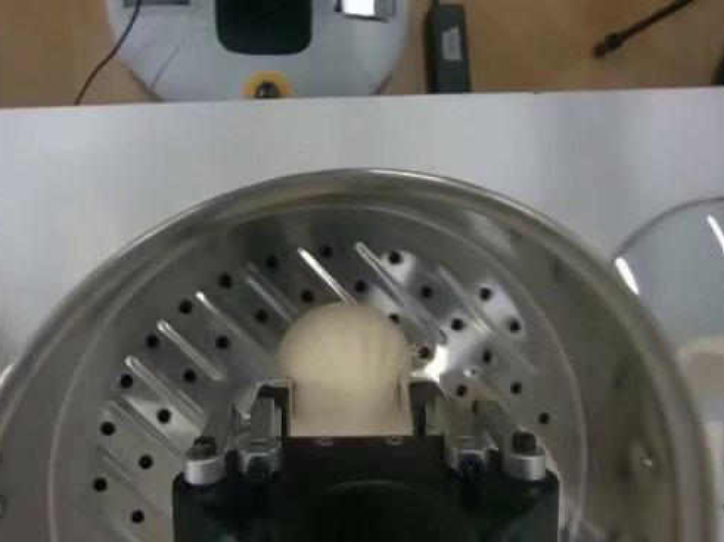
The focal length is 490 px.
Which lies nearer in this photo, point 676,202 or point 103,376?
point 103,376

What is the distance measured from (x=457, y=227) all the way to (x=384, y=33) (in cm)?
80.8

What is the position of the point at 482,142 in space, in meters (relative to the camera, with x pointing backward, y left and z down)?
(-0.425, -0.102, -0.110)

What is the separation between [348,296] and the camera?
247 mm

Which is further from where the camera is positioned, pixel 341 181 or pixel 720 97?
pixel 720 97

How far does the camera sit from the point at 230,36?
2.783 ft

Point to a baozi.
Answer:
(341, 358)

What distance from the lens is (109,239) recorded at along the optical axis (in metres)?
0.357

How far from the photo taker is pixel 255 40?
2.818 feet

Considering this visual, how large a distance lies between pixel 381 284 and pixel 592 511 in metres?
0.176

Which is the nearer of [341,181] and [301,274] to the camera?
[341,181]

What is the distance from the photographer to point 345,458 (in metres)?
0.152

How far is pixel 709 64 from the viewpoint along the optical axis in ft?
4.398

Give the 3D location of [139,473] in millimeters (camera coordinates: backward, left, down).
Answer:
(-226, 108, 99)

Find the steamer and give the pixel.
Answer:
(71, 339)

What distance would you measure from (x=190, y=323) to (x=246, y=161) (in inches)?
7.39

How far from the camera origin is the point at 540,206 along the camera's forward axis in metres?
0.437

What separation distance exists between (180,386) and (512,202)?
0.172 m

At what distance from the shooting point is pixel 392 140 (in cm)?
40.7
